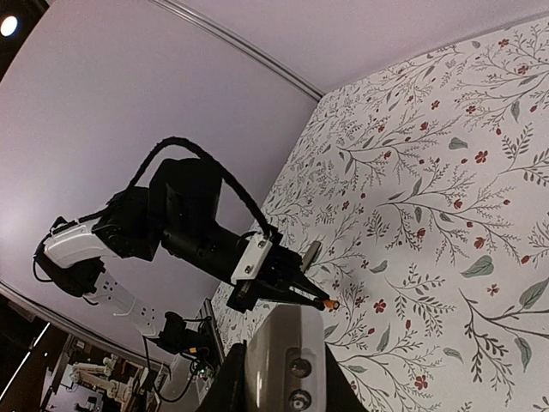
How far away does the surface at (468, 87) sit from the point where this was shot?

0.315 metres or so.

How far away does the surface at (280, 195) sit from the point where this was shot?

0.749 metres or so.

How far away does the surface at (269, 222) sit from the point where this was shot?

0.716 metres or so.

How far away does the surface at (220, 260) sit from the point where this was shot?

0.316 metres or so.

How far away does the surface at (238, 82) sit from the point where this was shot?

0.822 metres or so.

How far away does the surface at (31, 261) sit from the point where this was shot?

0.662 metres or so.

